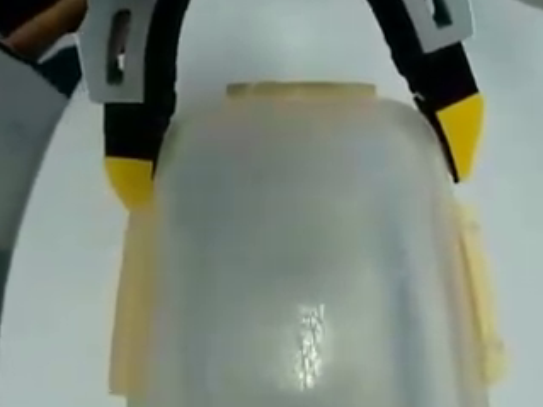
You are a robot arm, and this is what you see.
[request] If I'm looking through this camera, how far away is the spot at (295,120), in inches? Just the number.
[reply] 6.0
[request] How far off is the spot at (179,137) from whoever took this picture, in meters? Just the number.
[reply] 0.150
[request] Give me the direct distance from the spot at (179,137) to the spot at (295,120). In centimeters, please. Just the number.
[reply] 4.9
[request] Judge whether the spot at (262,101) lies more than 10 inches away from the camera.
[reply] Nope
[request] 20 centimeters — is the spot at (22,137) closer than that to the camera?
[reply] Nope
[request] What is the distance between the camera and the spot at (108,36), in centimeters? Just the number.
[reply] 11.1
